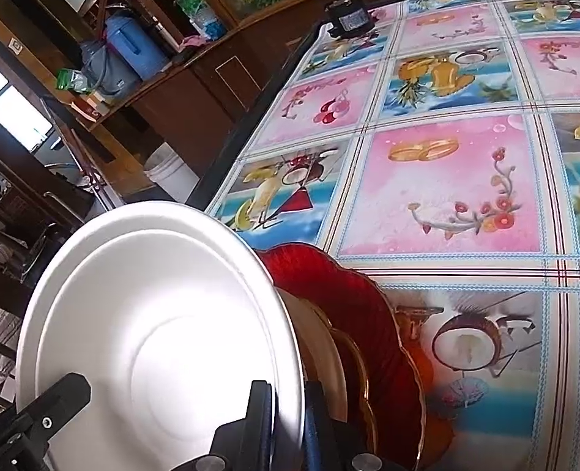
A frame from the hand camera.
> Estimate the camera's range to the cream dish near column 327, row 357.
[A] 13.1 cm [B] 6.1 cm
A
> What's the depth of the white plate near column 161, row 345 in this frame?
[A] 10.6 cm [B] 17.4 cm
B
> Find the depth of the red plates near column 369, row 357.
[A] 13.3 cm [B] 29.8 cm [C] 19.9 cm
A
> What distance separates pixel column 180, row 130 from the camera?
[A] 93.8 cm [B] 164.2 cm [C] 287.5 cm [D] 53.6 cm
B
> how much deeper in the frame is pixel column 296, row 180 than pixel column 111, row 456
[A] 16.8 cm [B] 8.7 cm
A
> Identify the one closer to the camera: pixel column 464, row 275 or pixel column 484, row 72.
[A] pixel column 484, row 72 [B] pixel column 464, row 275
B
